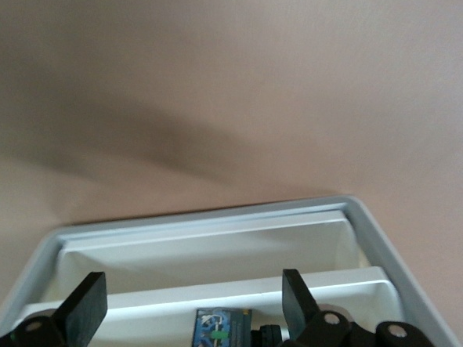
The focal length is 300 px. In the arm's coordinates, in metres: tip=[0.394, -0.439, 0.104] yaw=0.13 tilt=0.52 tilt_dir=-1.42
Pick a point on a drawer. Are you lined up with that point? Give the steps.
Drawer: pixel (369, 230)
Where the gripper would land: (199, 162)
Offset right in the picture ≈ 0.132 m
Offset up in the picture ≈ -0.037 m
Picture right, in the arm's axes = (cos(yaw), sin(yaw)) = (cos(0.13), sin(0.13)) = (0.992, 0.130)
Picture up, in the arm's axes = (-sin(yaw), cos(yaw)) = (-0.130, 0.992)
Move = offset right · picture right + offset up · picture up = 0.132 · (0.992, 0.130) + (-0.037) · (-0.130, 0.992) = (0.136, -0.020) m
Goal = tip + move = (0.394, -0.439) + (0.136, -0.020) = (0.530, -0.459) m
Length of the move = √(0.136² + (-0.020)²) = 0.137 m
Lined up (within 0.02 m)? 0.137 ≥ 0.02, so no
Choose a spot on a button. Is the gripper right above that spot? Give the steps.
Button: pixel (220, 327)
Where the gripper would land: (199, 162)
Offset right in the picture ≈ 0.013 m
Offset up in the picture ≈ -0.069 m
Picture right, in the arm's axes = (cos(yaw), sin(yaw)) = (cos(0.13), sin(0.13)) = (0.992, 0.130)
Picture up, in the arm's axes = (-sin(yaw), cos(yaw)) = (-0.130, 0.992)
Move = offset right · picture right + offset up · picture up = 0.013 · (0.992, 0.130) + (-0.069) · (-0.130, 0.992) = (0.022, -0.067) m
Goal = tip + move = (0.394, -0.439) + (0.022, -0.067) = (0.416, -0.506) m
Length of the move = √(0.022² + (-0.067)²) = 0.071 m
Lined up (within 0.02 m)? 0.071 ≥ 0.02, so no
